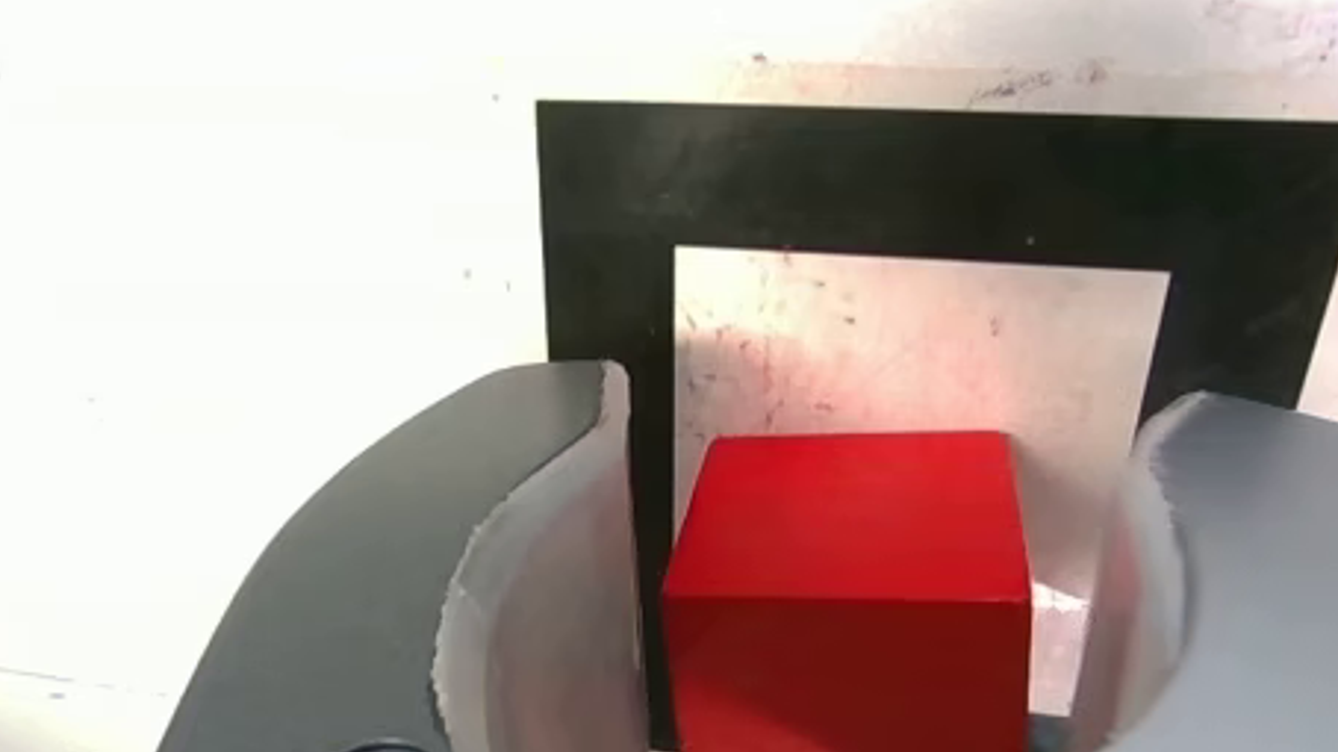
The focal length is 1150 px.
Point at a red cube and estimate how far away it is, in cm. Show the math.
Position in the image: (847, 623)
Opposite edges: (668, 634), (1030, 625)
Size in the image = √((1030 - 668)² + (634 - 625)²) = 362 px
Physical size ≈ 3.9 cm
Depth = focal length · physical size / size in the image = 1150 · 3.9 / 362 = 12.4 cm
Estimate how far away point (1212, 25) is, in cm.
12.5
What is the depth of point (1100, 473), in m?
0.15
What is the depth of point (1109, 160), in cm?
13.4
